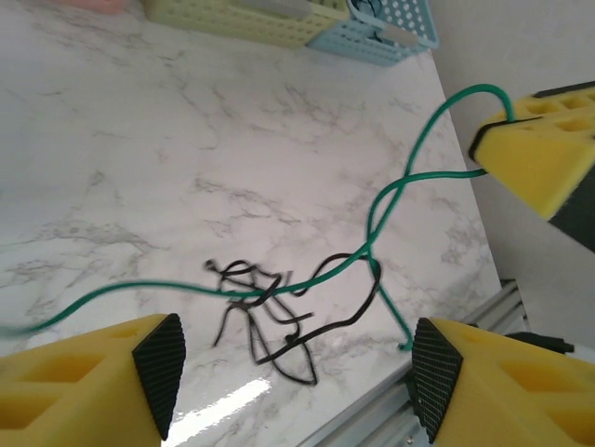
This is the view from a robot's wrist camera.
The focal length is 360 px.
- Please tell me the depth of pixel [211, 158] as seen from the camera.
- Around 34.9 cm.
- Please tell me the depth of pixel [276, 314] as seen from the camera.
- Around 35.8 cm.
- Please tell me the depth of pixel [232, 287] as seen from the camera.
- Around 33.5 cm.
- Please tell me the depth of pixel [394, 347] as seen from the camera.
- Around 45.6 cm.
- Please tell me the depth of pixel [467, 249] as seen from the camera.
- Around 62.6 cm.
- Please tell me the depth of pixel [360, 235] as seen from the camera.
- Around 46.0 cm.
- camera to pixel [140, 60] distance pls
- Around 32.5 cm.
